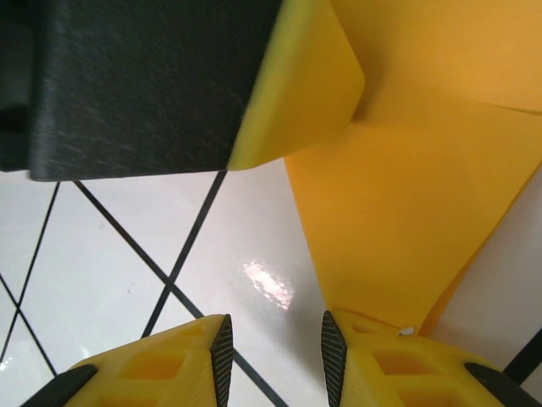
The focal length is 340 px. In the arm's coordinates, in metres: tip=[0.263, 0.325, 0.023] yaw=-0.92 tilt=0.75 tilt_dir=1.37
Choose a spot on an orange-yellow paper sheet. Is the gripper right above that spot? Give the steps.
Orange-yellow paper sheet: at (405, 195)
Going straight down, the gripper lands at: (300, 319)
Offset right in the picture ≈ 0.033 m
Offset up in the picture ≈ 0.037 m
Picture right, in the arm's axes = (cos(yaw), sin(yaw)) = (cos(-0.92), sin(-0.92)) = (0.606, -0.796)
Picture up, in the arm's axes = (-sin(yaw), cos(yaw)) = (0.796, 0.606)
Move = offset right × picture right + offset up × picture up = 0.033 × (0.606, -0.796) + 0.037 × (0.796, 0.606) = (0.049, -0.004) m
Goal = tip + move = (0.263, 0.325) + (0.049, -0.004) = (0.312, 0.321) m
Length of the move = √(0.049² + (-0.004)²) = 0.049 m
Lined up (within 0.02 m)? 0.049 ≥ 0.02, so no
